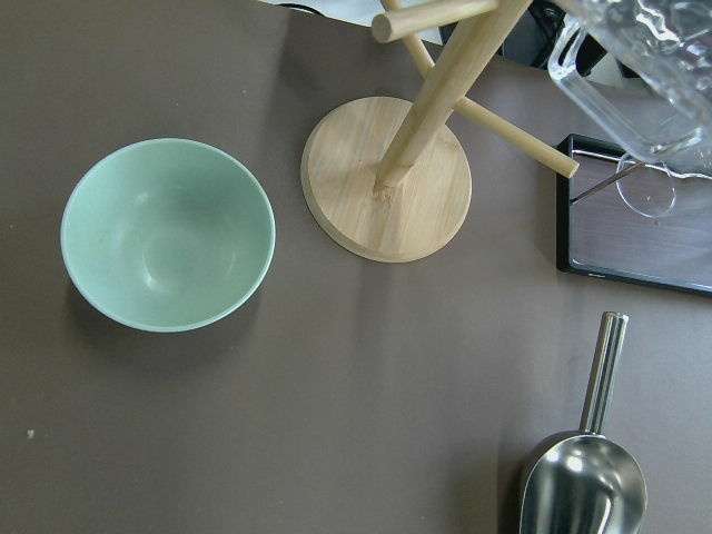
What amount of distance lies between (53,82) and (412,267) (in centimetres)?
32.3

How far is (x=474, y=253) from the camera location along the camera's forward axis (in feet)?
1.467

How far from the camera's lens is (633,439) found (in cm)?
43.4

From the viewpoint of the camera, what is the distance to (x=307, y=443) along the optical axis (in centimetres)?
37.8

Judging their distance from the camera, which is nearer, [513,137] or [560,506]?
[513,137]

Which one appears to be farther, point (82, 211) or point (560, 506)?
point (560, 506)

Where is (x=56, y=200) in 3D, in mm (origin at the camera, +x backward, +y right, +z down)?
(-384, -225, -48)

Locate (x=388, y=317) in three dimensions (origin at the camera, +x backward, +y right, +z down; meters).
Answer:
(-0.416, 0.025, 0.042)

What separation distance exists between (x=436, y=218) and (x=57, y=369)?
308mm

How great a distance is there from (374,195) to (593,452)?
26.1 cm

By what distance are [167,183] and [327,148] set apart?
132mm

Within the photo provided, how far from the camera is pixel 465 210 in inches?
17.51

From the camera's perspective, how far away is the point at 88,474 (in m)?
0.344

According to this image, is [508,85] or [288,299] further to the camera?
[508,85]

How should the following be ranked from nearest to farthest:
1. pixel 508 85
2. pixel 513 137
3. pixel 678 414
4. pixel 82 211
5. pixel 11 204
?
1. pixel 513 137
2. pixel 82 211
3. pixel 11 204
4. pixel 678 414
5. pixel 508 85

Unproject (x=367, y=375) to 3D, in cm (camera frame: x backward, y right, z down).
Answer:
(-40.0, 0.8, 8.6)

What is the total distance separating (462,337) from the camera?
0.425 metres

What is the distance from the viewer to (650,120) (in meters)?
0.530

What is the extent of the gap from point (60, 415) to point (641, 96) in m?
0.600

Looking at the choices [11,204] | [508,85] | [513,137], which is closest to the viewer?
[513,137]

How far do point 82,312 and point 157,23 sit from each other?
251 mm

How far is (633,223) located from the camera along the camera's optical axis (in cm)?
48.5

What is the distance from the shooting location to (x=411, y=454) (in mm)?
392
